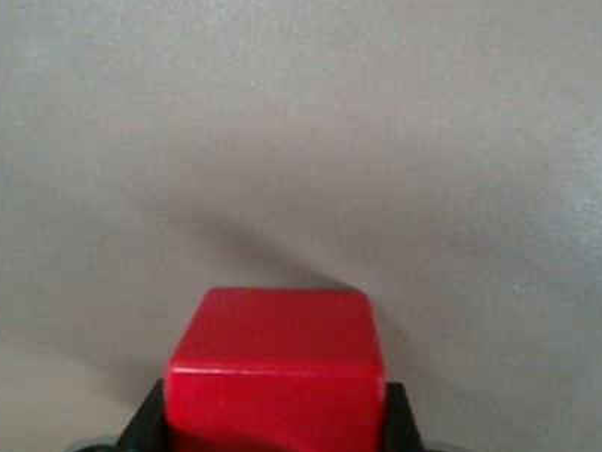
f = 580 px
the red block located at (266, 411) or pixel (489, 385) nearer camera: The red block located at (266, 411)
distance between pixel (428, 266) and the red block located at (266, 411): 69 millimeters
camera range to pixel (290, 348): 134 millimeters
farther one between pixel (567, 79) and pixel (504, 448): Pixel (504, 448)
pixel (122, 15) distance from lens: 157 millimeters
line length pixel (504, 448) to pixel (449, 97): 112 millimeters
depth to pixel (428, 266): 170 millimeters
